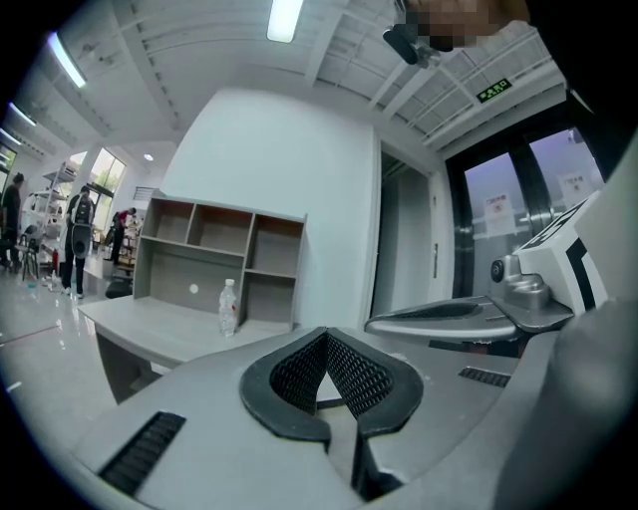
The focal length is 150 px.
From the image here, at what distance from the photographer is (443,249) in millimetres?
1251

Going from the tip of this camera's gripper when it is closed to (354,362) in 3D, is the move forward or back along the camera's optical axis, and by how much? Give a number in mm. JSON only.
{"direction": "back", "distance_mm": 38}

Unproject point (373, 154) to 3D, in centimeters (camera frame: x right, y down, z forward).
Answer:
(40.1, -78.7, 105.4)

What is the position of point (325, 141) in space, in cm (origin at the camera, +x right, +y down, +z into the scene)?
(1.6, -80.5, 94.9)

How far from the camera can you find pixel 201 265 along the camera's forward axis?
67.8cm

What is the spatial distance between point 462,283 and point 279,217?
1.840m

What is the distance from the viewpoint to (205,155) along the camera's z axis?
70.4cm

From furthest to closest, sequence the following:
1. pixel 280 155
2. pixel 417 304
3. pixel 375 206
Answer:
pixel 417 304 → pixel 375 206 → pixel 280 155

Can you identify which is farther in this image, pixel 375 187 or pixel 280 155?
pixel 375 187

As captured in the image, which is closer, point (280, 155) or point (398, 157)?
point (280, 155)

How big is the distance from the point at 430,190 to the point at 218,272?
82.17 inches

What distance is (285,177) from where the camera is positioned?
85.3cm

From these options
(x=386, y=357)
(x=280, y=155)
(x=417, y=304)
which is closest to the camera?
(x=386, y=357)

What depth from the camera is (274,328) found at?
0.679 metres

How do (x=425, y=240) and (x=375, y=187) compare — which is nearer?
(x=375, y=187)

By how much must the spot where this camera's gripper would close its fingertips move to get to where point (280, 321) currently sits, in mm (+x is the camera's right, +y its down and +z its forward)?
(-244, 327, 665)

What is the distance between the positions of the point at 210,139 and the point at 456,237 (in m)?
2.368

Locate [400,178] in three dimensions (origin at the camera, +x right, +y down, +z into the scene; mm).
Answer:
(1206, -1163, 2079)

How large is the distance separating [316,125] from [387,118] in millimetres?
896

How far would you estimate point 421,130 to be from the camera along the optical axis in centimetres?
135.7

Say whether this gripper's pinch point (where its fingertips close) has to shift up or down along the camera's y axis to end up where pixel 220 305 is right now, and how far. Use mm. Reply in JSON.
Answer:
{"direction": "down", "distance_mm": 147}

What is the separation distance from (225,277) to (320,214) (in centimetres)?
65.1

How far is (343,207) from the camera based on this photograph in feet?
3.150

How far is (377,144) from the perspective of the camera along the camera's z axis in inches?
42.61

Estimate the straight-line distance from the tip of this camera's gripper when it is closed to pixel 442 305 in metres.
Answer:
0.105

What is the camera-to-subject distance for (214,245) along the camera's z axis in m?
0.709

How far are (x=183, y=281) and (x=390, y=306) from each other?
2216 millimetres
